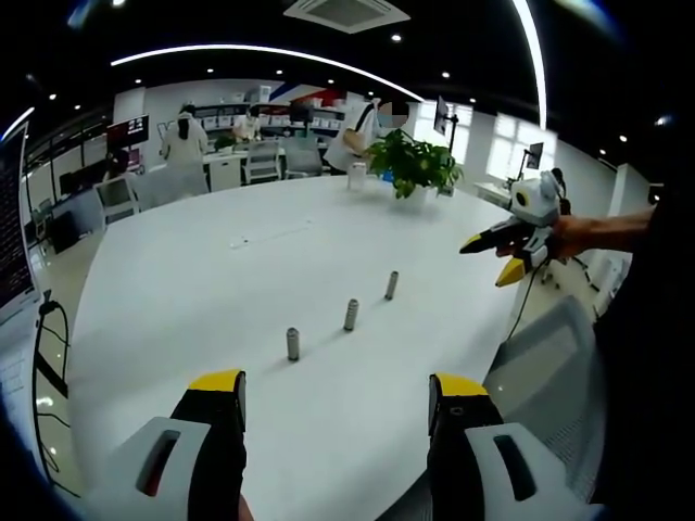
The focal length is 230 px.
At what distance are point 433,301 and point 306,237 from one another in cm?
36.0

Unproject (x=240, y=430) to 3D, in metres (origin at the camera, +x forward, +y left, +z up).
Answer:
(0.073, 0.043, -0.068)

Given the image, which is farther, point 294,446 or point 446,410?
point 294,446

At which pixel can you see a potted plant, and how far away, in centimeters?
(413, 162), 74.2 centimeters

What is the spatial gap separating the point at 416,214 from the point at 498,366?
0.701 metres

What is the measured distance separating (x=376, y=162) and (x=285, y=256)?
60.7 centimetres

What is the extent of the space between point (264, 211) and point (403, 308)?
58.3 centimetres

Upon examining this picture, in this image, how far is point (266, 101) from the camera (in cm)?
430.3

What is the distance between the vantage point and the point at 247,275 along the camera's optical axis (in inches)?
17.15

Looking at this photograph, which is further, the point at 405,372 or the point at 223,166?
the point at 223,166

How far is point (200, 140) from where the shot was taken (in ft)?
5.977

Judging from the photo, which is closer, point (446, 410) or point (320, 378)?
point (446, 410)

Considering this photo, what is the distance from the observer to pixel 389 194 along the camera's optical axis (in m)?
1.124

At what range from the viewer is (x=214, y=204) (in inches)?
31.00

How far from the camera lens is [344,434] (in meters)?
0.209

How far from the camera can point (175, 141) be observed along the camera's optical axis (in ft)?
5.272

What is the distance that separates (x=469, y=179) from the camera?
450.7 cm

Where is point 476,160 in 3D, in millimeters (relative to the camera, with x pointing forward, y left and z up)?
(4245, -3145, 2598)
